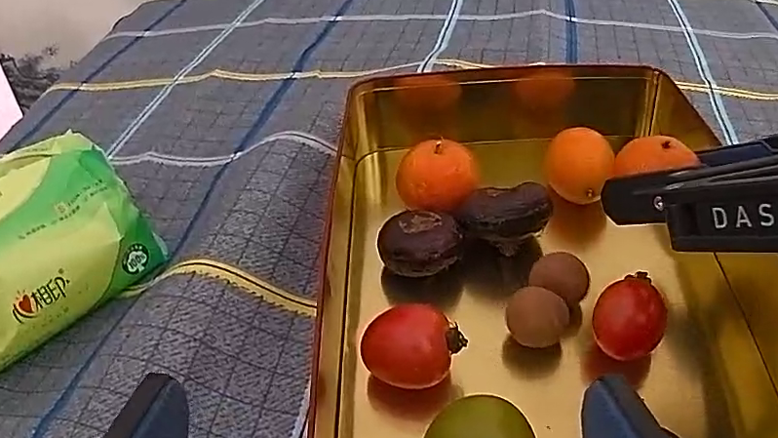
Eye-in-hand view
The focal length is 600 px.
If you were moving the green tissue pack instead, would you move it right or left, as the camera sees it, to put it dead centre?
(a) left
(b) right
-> b
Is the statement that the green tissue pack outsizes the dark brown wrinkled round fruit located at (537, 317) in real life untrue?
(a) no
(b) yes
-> a
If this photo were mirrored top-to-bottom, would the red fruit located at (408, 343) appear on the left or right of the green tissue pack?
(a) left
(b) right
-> b
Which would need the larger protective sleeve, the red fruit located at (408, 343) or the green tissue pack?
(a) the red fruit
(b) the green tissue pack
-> b
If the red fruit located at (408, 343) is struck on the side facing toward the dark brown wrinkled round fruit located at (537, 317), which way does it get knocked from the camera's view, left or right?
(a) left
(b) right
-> a
